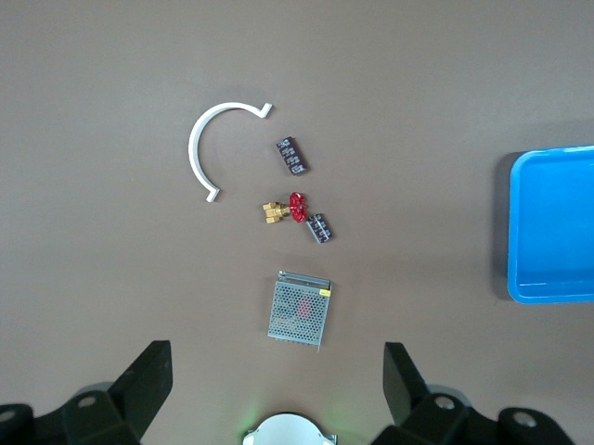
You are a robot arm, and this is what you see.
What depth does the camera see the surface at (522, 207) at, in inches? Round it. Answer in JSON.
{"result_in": 24}

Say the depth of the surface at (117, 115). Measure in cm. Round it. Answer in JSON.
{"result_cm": 64}

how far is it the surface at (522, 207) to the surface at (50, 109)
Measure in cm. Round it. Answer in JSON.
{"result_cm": 85}

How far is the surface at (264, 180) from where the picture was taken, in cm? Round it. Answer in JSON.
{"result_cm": 64}

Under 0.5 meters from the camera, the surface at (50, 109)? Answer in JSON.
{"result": false}

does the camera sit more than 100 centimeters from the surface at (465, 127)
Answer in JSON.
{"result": false}

